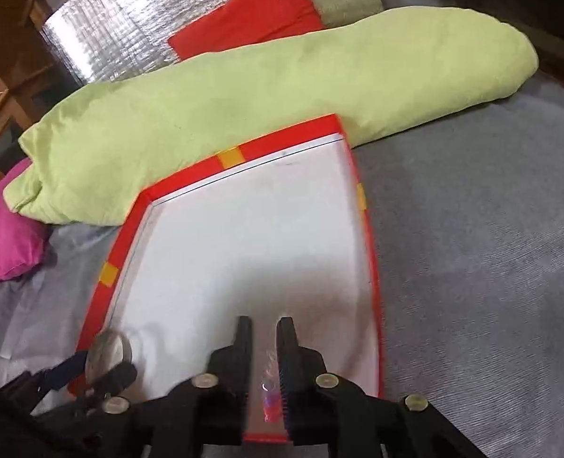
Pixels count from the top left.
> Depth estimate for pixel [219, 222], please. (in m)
0.278 metres.
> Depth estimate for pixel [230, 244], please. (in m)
0.249 metres.
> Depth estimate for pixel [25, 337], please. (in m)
0.328 metres.
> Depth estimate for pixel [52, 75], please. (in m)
0.668 metres.
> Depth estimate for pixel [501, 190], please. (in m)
0.181 metres.
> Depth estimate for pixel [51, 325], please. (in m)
0.309 metres.
